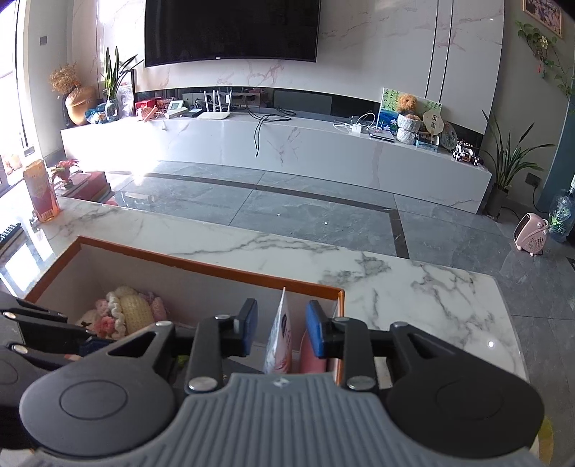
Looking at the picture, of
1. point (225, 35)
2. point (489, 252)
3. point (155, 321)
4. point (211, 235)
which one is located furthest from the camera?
point (225, 35)

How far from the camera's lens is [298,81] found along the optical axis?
1470 millimetres

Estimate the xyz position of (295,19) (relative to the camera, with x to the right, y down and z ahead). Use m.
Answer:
(0.067, -1.258, 1.136)

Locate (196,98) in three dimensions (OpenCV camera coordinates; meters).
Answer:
(-0.618, -1.005, 1.634)

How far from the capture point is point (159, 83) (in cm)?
161.2

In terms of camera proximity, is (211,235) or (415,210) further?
(415,210)

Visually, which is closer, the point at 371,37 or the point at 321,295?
the point at 321,295

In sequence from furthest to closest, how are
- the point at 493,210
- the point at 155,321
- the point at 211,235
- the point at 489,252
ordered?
1. the point at 493,210
2. the point at 489,252
3. the point at 211,235
4. the point at 155,321

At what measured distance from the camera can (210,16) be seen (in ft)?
3.872

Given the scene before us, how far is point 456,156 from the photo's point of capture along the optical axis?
132.9 cm

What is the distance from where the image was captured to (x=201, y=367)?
0.206ft

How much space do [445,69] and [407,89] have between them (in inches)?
12.30

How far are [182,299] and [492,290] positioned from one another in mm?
498

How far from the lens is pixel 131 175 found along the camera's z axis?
1.559 meters

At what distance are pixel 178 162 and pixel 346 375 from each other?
74.70 inches

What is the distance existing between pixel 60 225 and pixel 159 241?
0.282m

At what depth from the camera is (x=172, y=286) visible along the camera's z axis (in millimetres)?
252

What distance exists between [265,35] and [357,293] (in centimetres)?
155.9

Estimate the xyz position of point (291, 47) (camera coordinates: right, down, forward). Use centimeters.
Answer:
(4.1, -111.8, 126.3)

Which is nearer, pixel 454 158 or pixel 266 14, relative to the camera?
pixel 266 14

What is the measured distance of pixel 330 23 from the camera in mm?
1183

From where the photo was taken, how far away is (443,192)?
1.433 metres

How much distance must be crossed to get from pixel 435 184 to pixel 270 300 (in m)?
1.554
